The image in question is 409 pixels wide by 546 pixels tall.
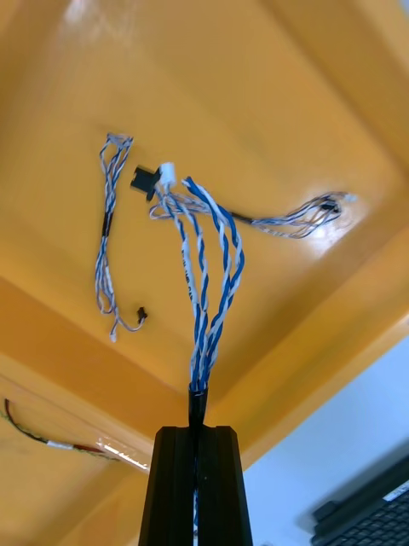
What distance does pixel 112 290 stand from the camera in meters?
0.27

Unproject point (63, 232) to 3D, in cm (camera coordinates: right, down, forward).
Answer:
(-10.1, -3.0, 25.3)

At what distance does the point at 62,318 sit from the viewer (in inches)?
10.91

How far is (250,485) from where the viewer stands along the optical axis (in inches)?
14.85

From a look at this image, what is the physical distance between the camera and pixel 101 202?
0.25 m

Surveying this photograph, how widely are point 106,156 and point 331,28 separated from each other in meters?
0.16

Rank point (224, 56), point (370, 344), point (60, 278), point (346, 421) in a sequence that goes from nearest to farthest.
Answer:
point (224, 56) < point (370, 344) < point (60, 278) < point (346, 421)

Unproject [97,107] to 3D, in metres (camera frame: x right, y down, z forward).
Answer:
(-0.067, -0.111, 0.223)

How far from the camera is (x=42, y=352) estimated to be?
9.43 inches

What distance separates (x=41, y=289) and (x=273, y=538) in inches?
16.41

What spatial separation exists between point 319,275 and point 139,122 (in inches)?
7.26

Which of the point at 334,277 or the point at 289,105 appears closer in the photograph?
the point at 289,105

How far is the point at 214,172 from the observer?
24.4 centimetres

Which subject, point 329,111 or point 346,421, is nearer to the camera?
point 329,111

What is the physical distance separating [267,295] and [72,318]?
0.539ft

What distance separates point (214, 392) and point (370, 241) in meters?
0.19

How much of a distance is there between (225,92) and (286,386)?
0.22 m

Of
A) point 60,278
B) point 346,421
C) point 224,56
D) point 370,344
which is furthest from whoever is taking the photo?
point 346,421

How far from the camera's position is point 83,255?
26.0cm

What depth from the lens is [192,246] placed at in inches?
10.38

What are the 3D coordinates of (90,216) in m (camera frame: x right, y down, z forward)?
(-0.079, -0.042, 0.249)

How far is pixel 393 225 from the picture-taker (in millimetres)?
268

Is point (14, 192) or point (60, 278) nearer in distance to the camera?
point (14, 192)
